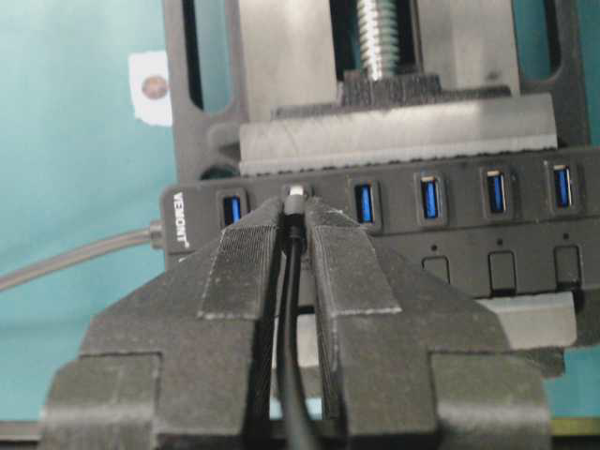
Q1. Relative to the camera, is the surface at column 21, row 265 nearer than the surface at column 374, row 71?
A1. no

Q2. Using depth, how far is the surface at column 21, row 265 from the surface at column 34, row 183, in cm?
A2. approximately 3.4 cm

Q3. the surface at column 387, row 158 vs the surface at column 34, row 183, which is further away
A3. the surface at column 34, row 183

Q4. Camera-wise, the surface at column 534, row 268 or the surface at column 233, row 106, which is closer?
A4. the surface at column 534, row 268

Q5. Depth to the fixed hub seen at column 458, row 256, please. [cm]
A5. approximately 19.1 cm

Q6. What's the z-distance of the surface at column 337, row 183 from the camera, in cm?
A6. approximately 19.1 cm

Q7. Say how far the fixed hub seen at column 458, row 256 is from the surface at column 534, row 268. [cm]
A7. approximately 2.4 cm

Q8. I'm wondering how far the surface at column 387, row 158 is from the surface at column 374, row 71. [cm]
A8. approximately 3.3 cm

